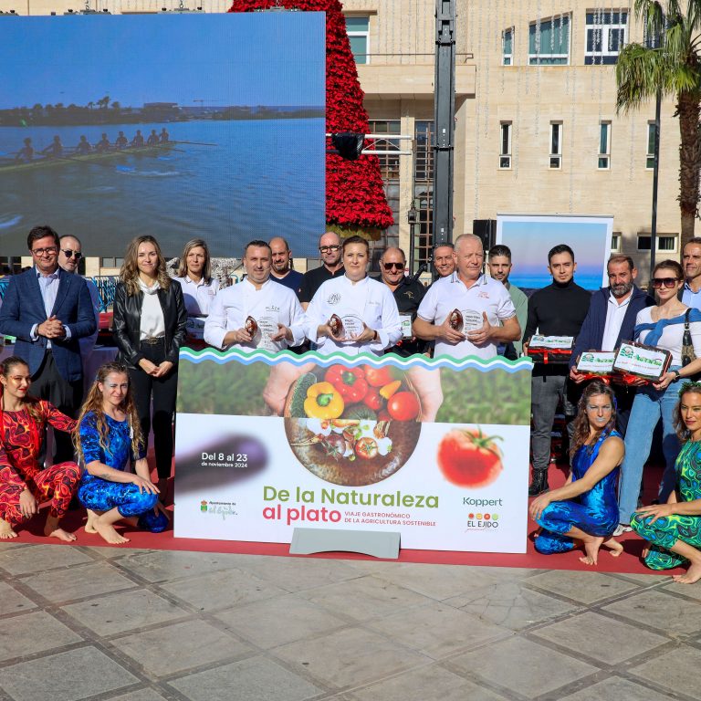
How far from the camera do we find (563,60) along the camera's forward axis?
3048 centimetres

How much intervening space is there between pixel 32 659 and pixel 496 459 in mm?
2803

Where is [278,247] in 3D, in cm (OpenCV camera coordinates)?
(-64, -92, 788)

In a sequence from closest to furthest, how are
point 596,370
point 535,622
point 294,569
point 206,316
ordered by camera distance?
point 535,622 → point 294,569 → point 596,370 → point 206,316

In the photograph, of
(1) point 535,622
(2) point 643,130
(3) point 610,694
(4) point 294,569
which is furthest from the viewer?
(2) point 643,130

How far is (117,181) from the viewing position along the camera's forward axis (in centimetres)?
1748

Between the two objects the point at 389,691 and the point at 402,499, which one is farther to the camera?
the point at 402,499

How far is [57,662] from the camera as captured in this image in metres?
3.75

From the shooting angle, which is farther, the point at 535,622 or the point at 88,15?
the point at 88,15

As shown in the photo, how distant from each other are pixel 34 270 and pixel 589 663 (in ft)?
15.2

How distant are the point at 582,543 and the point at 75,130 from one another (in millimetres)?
14734

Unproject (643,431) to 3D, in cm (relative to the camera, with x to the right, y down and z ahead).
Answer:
(193, 53, 580)

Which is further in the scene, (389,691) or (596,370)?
(596,370)

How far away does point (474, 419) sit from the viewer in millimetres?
5332

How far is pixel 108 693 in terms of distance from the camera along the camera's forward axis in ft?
11.4

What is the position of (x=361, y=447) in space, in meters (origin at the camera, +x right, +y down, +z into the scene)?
(0.07, 0.59, 5.39)

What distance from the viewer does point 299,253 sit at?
16531 mm

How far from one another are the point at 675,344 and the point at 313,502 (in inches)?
100

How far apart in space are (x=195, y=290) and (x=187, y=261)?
25 cm

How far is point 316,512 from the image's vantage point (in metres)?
5.46

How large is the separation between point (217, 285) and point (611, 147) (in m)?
25.8

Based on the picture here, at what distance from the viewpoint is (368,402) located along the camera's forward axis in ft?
17.7

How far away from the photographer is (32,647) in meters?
3.89
